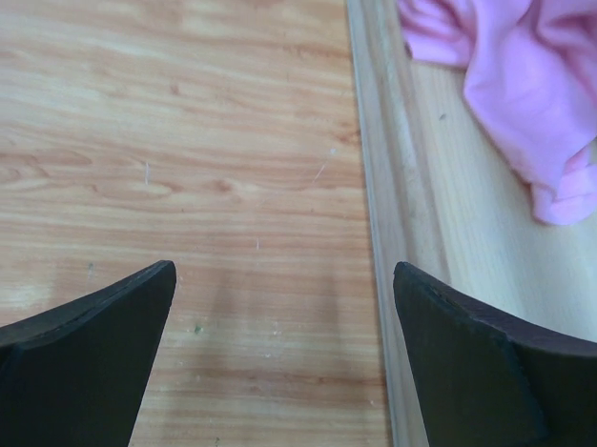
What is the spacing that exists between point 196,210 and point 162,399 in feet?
0.340

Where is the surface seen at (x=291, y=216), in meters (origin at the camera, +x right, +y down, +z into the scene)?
(-0.005, -0.004, 0.235)

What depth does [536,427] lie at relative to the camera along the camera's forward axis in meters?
0.064

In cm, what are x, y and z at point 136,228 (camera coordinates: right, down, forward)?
(-9.2, 0.3, 21.0)

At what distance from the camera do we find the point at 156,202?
0.220 m

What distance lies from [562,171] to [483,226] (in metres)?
0.069

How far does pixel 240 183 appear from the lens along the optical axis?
0.237m

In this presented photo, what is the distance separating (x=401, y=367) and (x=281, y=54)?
0.243 metres

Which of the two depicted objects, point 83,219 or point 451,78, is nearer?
point 83,219

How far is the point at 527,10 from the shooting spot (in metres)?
0.316

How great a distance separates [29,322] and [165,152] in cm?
16.7

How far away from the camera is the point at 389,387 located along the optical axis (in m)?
0.201

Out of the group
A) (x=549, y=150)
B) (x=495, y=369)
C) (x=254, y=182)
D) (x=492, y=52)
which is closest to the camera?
(x=495, y=369)

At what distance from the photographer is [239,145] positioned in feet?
0.819

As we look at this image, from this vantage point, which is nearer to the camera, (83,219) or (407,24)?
(83,219)

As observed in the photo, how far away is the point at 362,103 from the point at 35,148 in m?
0.219

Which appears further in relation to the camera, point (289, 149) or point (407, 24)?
point (407, 24)

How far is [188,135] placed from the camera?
244mm

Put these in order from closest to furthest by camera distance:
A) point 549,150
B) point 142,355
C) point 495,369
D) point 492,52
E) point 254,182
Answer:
point 495,369, point 142,355, point 254,182, point 549,150, point 492,52

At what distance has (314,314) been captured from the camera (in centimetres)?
21.1

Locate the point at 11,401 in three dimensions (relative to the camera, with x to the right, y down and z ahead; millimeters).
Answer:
(-52, 32, 66)

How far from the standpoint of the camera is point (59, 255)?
195 mm

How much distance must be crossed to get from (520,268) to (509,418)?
21.1cm
